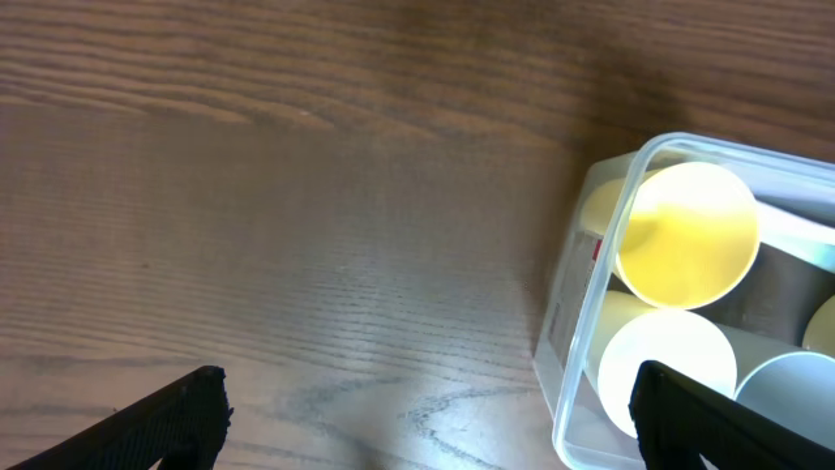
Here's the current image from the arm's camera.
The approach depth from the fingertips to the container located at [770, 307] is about 18.9 cm.
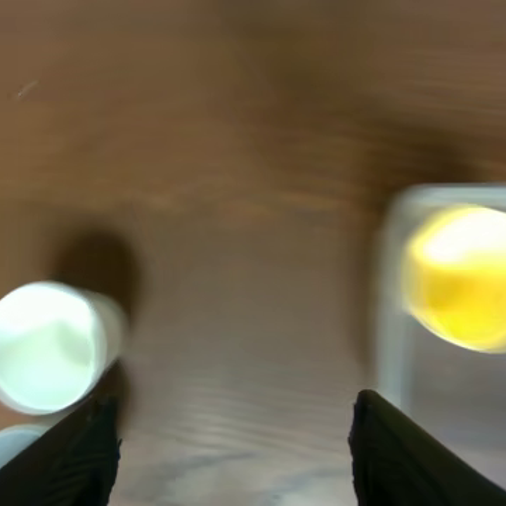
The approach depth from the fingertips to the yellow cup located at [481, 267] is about 17.1 cm.
